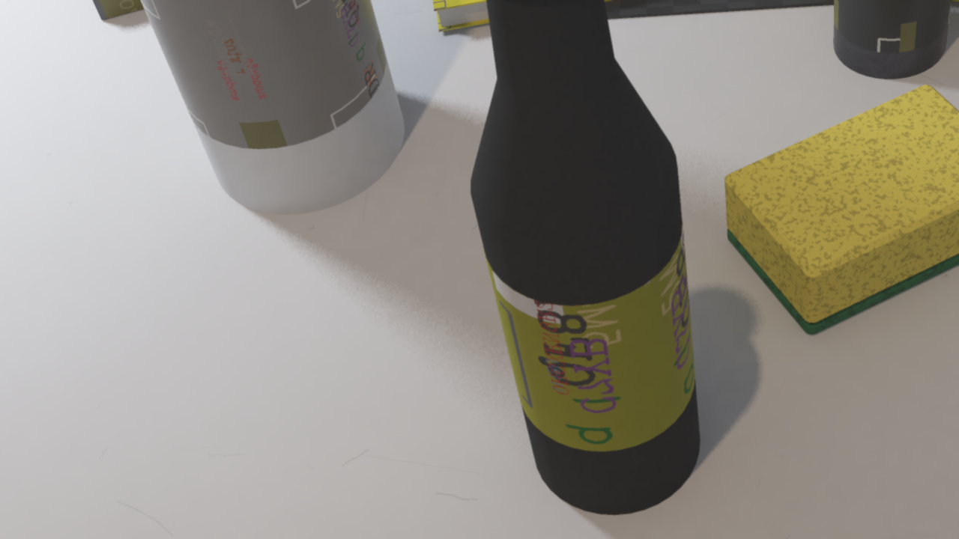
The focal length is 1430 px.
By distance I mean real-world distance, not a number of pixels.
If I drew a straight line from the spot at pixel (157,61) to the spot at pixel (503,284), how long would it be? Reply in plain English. The Euclidean distance from the spot at pixel (157,61) to the spot at pixel (503,284) measures 34.4 centimeters.
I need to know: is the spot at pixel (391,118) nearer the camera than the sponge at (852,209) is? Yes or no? no
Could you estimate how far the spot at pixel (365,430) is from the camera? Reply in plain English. From where the picture was taken, the spot at pixel (365,430) is about 53.6 centimeters away.
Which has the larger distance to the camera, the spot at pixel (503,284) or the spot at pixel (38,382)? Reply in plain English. As for the spot at pixel (503,284) and the spot at pixel (38,382), the farther away is the spot at pixel (38,382).
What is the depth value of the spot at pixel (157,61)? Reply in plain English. The depth of the spot at pixel (157,61) is 70.3 centimeters.
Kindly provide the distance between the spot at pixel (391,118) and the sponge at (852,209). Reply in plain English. The segment joining the spot at pixel (391,118) and the sponge at (852,209) has a length of 20.5 centimeters.
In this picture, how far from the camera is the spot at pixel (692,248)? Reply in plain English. The estimated depth of the spot at pixel (692,248) from the camera is 56.8 centimeters.
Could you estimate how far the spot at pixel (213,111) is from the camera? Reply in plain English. Along the camera's viewing axis, the spot at pixel (213,111) is 58.0 centimeters out.
